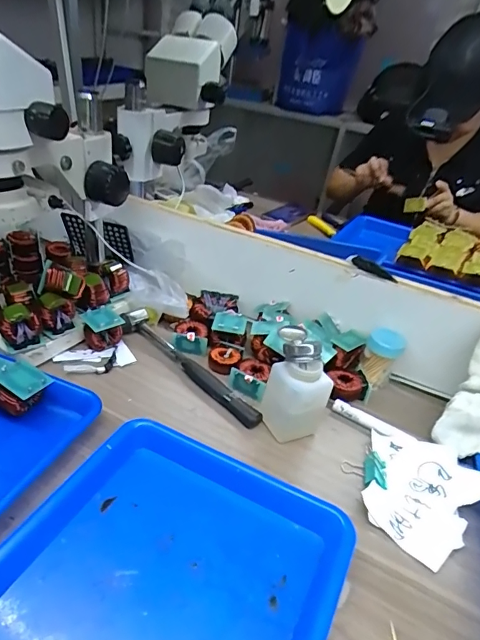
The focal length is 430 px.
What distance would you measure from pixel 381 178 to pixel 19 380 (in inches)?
41.70

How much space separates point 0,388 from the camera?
0.434 metres

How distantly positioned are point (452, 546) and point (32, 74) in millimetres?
605

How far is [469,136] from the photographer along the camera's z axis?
1.296m

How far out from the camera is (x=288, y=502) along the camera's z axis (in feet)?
1.305

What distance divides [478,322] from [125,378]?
1.477ft

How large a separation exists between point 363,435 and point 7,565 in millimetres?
404

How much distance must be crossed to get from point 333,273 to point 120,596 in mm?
471

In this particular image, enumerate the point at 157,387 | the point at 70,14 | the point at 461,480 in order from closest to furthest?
1. the point at 461,480
2. the point at 157,387
3. the point at 70,14

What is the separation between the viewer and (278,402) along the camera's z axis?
487mm

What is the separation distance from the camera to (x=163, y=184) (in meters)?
1.202

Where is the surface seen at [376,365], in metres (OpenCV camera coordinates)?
(0.181, 0.072, 0.610)

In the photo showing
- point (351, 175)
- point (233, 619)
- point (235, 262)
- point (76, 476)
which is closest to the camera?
point (233, 619)

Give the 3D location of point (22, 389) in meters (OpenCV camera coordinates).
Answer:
(-0.233, 0.077, 0.432)

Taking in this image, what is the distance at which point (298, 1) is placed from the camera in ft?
6.251

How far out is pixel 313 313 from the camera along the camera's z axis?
2.163 feet

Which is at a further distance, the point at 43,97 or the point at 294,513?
the point at 43,97

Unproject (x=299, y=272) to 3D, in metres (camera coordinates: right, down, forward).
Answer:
(0.080, -0.056, 0.657)

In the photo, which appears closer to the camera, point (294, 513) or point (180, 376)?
point (294, 513)

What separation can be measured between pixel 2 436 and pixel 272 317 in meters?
0.384

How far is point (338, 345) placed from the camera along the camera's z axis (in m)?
0.613

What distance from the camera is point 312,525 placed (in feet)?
1.253

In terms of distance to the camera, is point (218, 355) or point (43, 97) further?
point (218, 355)
